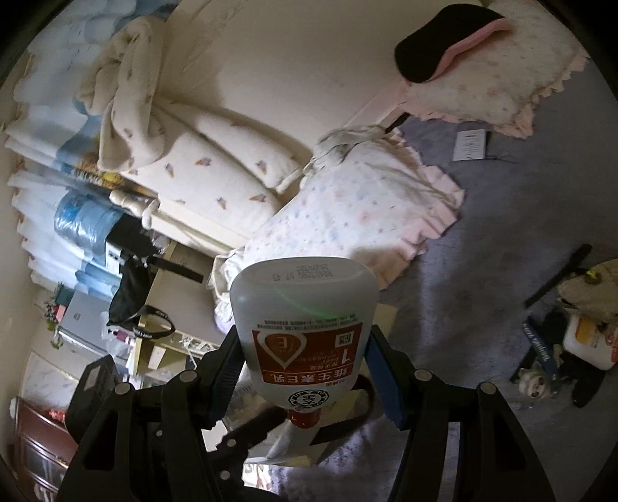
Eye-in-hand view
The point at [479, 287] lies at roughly 27 cm from the camera.
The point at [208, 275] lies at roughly 91 cm from the camera.
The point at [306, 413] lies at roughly 12 cm from the camera.
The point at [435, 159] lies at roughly 41 cm from the camera.
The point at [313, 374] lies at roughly 10 cm from the camera.
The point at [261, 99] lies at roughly 55 cm from the camera.
